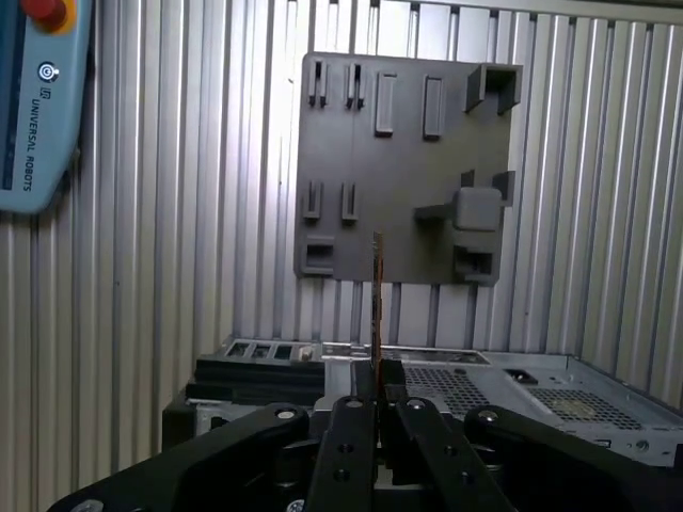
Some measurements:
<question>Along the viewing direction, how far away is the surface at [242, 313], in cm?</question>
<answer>42.2cm or so.</answer>
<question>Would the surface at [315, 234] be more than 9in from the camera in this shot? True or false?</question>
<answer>true</answer>
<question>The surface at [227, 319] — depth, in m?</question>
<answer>It's roughly 0.422m from the lens.</answer>
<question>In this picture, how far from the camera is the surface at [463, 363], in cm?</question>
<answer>Estimated at 38.3cm.</answer>
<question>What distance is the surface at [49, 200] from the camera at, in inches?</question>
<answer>About 14.6in.</answer>
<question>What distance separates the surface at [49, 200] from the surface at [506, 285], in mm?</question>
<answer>Straight line: 439mm.</answer>
